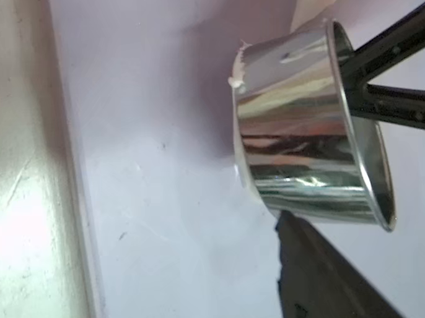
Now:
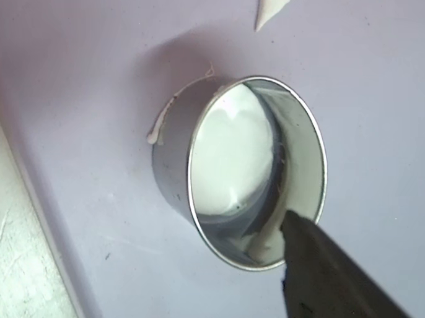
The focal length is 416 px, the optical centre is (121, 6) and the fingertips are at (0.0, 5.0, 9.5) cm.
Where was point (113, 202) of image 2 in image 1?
[138, 175]
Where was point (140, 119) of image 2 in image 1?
[179, 92]
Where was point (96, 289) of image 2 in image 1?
[105, 273]
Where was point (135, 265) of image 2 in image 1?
[147, 251]
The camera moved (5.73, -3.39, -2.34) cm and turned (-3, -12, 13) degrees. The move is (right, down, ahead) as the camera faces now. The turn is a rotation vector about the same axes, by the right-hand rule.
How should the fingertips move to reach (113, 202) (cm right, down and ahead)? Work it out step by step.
In image 1: (138, 175)
Lens distortion: small
Without the rotation = (138, 175) rotated by (3, 12, -13) degrees = (262, 138)
Disparity in x = 262 − 113 = 149 px
Pixels from centre = 262 − 121 = 141 px
Depth = (focal length × move right − pixels from centre × move ahead) / disparity = (416 × 5.73 − 141 × (-2.34)) / 149 = (2383.68 − (-329.94)) / 149 = 2713.62 / 149 = 18.2 cm
Right of the camera ≈ -0.4 cm
Down from the camera ≈ 8.0 cm
Offset = (right, down, depth) − fingertips = (-0.4, 8.0, 18.2) − (0.0, 5.0, 9.5) = (-0.4, 3.0, 8.7) cm
Between the fingers? no
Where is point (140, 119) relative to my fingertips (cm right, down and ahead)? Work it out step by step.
In image 1: (179, 92)
Lens distortion: small
Without the rotation = (179, 92) rotated by (3, 12, -13) degrees = (287, 48)
Disparity in x = 287 − 140 = 147 px
Pixels from centre = 287 − 121 = 166 px
Depth = (focal length × move right − pixels from centre × move ahead) / disparity = (416 × 5.73 − 166 × (-2.34)) / 147 = (2383.68 − (-388.44)) / 147 = 2772.12 / 147 = 18.9 cm
Right of the camera ≈ 0.9 cm
Down from the camera ≈ 4.8 cm
Offset = (right, down, depth) − fingertips = (0.9, 4.8, 18.9) − (0.0, 5.0, 9.5) = (0.9, -0.2, 9.4) cm
Between the fingers? no
